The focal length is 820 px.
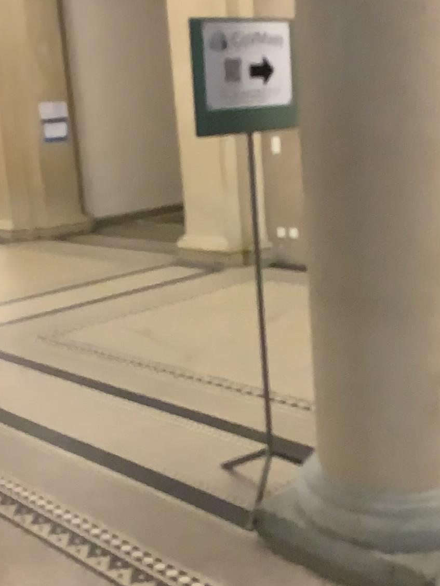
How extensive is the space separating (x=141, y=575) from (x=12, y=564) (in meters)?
0.47

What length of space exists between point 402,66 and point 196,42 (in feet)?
2.60

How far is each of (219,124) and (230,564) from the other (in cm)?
151

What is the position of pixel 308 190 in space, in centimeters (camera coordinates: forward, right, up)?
(257, 28, 32)

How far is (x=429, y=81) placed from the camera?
2.37 m

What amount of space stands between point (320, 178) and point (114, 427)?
2035 mm

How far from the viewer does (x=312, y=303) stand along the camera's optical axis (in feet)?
8.66

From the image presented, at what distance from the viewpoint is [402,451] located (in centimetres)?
261

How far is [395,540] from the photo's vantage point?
256cm

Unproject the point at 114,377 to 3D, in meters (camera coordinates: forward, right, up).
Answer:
(4.78, -0.61, -0.49)

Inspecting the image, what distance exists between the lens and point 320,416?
2720 millimetres

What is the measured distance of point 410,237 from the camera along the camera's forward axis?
245 cm

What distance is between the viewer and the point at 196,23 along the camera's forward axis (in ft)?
9.22

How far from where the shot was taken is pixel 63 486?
3469 mm

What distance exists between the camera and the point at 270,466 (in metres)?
3.45

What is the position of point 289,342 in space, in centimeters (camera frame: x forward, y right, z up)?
(495, 42, -30)
